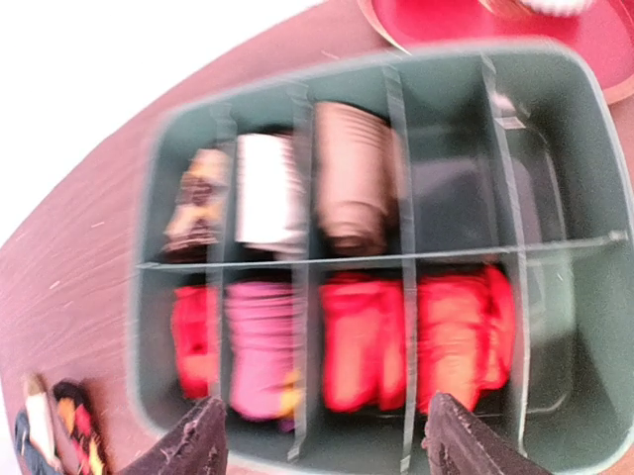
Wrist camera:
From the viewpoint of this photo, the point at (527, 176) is 217 mm away.
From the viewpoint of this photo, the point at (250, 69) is 339 mm away.
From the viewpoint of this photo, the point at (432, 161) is 244 mm away.
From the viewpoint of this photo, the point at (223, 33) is 346 mm away.
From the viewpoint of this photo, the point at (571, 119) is 172 mm away.
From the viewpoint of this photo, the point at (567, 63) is 151 mm away.
